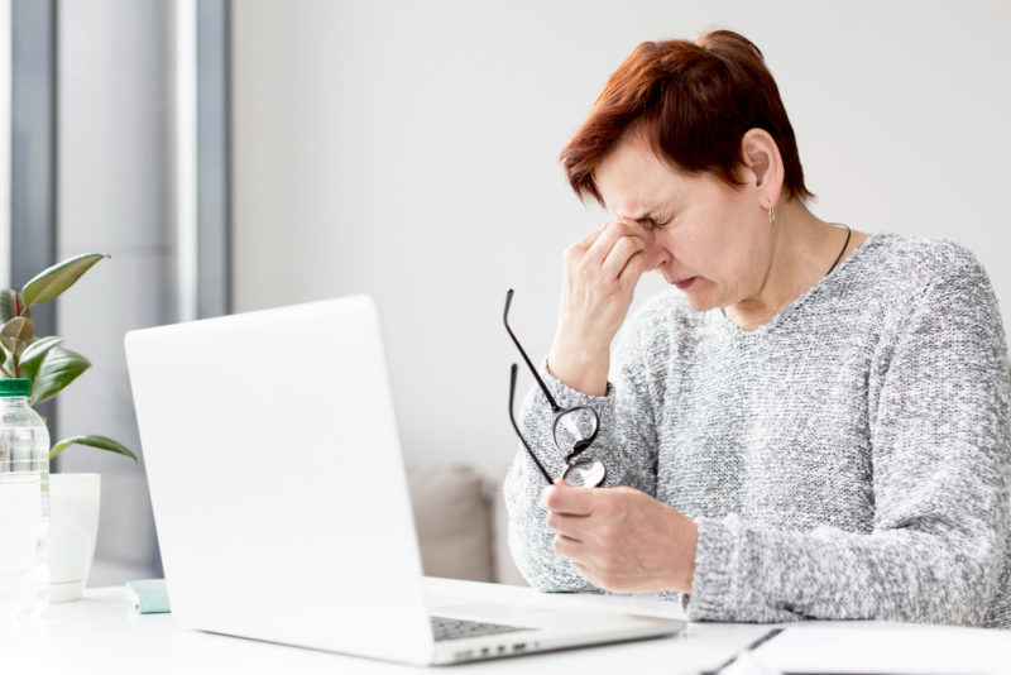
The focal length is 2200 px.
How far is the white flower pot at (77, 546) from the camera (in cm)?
203.3
